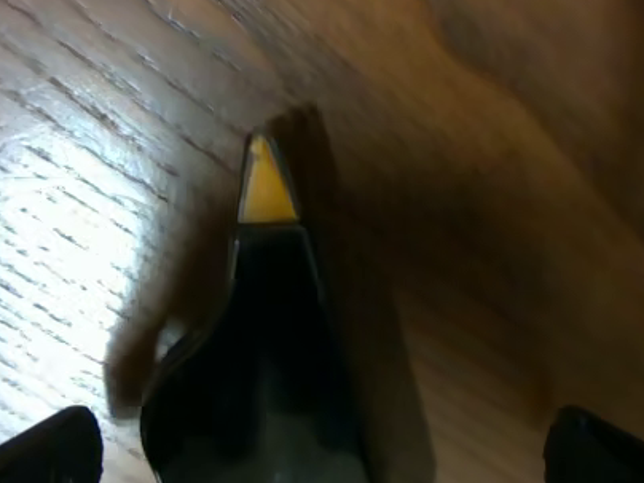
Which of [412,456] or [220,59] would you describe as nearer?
[220,59]

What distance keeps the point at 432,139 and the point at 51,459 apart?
80 mm

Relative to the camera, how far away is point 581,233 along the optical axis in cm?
8.8

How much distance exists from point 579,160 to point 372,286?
0.129ft

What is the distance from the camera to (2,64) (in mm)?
79

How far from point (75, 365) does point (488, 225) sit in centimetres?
8.1

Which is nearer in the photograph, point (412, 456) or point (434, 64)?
point (434, 64)

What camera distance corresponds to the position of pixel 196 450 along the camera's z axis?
0.086m

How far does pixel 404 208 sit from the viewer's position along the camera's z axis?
8.7cm

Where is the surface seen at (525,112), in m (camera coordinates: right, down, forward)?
(0.032, -0.020, 0.081)

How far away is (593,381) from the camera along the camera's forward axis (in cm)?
9.8

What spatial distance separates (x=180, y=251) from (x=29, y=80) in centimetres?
3.5

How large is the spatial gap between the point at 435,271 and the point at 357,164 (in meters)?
0.023

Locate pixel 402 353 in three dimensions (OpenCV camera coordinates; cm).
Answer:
(1.5, 2.1, 9.6)

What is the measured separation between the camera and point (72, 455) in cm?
8.7

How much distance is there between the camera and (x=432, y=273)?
0.090 m

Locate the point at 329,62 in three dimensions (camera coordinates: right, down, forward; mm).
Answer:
(1, -27, 79)

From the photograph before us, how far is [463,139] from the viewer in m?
0.083

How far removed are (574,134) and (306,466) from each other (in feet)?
0.227

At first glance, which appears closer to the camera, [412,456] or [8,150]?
[8,150]

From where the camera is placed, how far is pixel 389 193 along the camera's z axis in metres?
0.086
